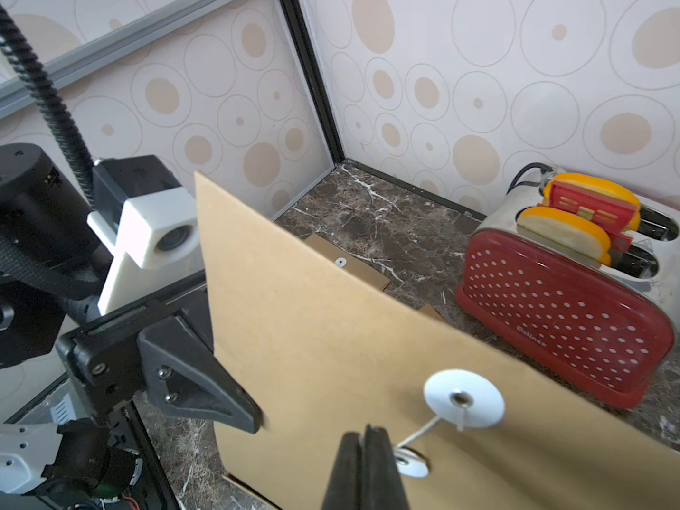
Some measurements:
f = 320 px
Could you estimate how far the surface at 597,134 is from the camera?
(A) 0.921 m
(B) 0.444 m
B
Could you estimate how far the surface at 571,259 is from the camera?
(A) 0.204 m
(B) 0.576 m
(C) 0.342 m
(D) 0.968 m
C
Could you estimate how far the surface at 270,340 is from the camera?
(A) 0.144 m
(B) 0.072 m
A
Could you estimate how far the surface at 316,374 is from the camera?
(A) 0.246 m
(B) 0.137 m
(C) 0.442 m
B
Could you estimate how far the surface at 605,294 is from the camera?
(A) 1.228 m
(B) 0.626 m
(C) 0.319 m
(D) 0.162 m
C
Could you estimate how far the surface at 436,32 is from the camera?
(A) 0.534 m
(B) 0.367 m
A
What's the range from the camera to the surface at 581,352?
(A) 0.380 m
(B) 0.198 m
A
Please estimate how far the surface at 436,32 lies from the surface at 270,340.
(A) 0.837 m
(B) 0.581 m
B
